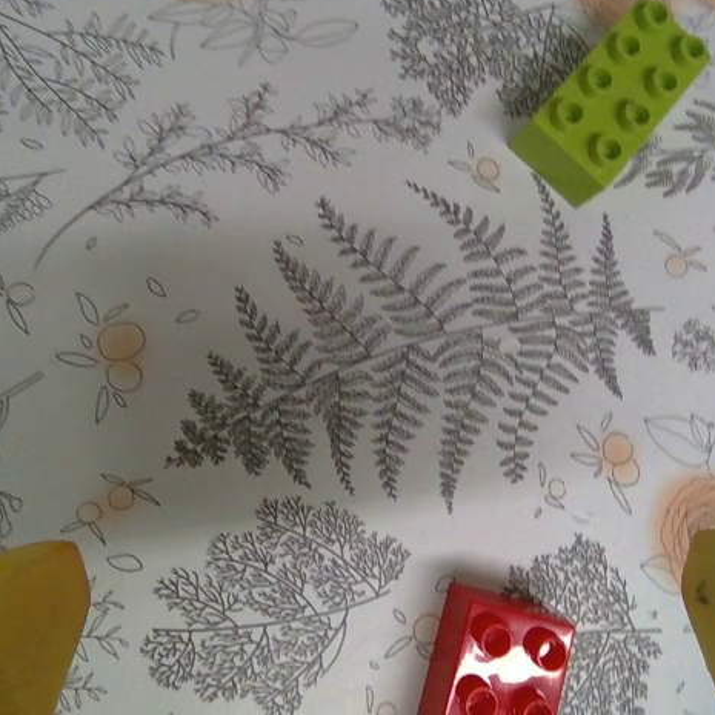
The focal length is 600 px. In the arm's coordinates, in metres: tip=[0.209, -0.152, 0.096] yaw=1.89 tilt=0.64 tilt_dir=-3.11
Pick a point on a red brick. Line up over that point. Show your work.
Red brick: pixel (494, 654)
Going straight down, the gripper lands at: (324, 510)
Gap right in the picture ≈ 0.042 m
Gap up in the picture ≈ -0.036 m
Picture right, in the arm's axes = (cos(yaw), sin(yaw)) = (cos(1.89), sin(1.89)) = (-0.314, 0.949)
Picture up, in the arm's axes = (-sin(yaw), cos(yaw)) = (-0.949, -0.314)
Move = gap right × picture right + gap up × picture up = 0.042 × (-0.314, 0.949) + (-0.036) × (-0.949, -0.314) = (0.021, 0.051) m
New position = tip + move = (0.209, -0.152) + (0.021, 0.051) = (0.230, -0.101) m
Length of the move = √(0.021² + 0.051²) = 0.055 m
Already lined up (within 0.02 m)? 0.055 ≥ 0.02, so no
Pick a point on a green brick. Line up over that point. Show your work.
Green brick: pixel (612, 99)
Going straight down, the gripper lands at: (324, 510)
Gap right in the picture ≈ 0.086 m
Gap up in the picture ≈ 0.124 m
Picture right, in the arm's axes = (cos(yaw), sin(yaw)) = (cos(1.89), sin(1.89)) = (-0.314, 0.949)
Picture up, in the arm's axes = (-sin(yaw), cos(yaw)) = (-0.949, -0.314)
Move = gap right × picture right + gap up × picture up = 0.086 × (-0.314, 0.949) + 0.124 × (-0.949, -0.314) = (-0.145, 0.043) m
New position = tip + move = (0.209, -0.152) + (-0.145, 0.043) = (0.064, -0.109) m
Length of the move = √((-0.145)² + 0.043²) = 0.151 m
Already lined up (within 0.02 m)? 0.151 ≥ 0.02, so no
